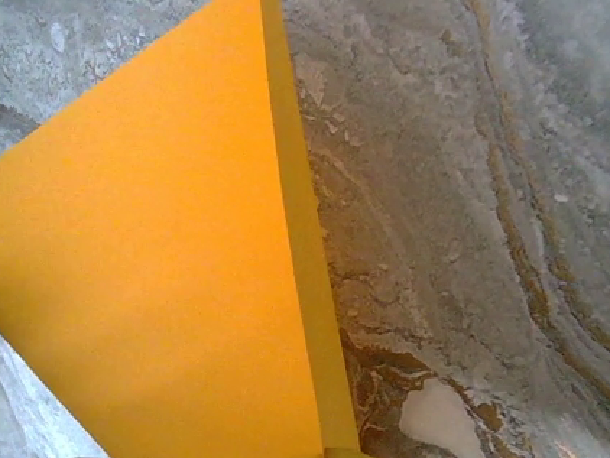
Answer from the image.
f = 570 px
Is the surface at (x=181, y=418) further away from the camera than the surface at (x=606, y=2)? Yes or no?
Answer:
Yes.
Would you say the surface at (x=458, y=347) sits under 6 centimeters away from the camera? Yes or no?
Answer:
No.
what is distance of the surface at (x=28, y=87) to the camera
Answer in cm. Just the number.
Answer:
23.3
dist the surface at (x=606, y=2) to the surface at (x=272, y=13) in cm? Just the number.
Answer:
5.0
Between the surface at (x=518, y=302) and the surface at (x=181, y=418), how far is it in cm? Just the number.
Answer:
6.7
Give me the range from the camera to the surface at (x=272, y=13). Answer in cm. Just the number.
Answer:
9.6
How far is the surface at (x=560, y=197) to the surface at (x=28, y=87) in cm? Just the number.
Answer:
21.7
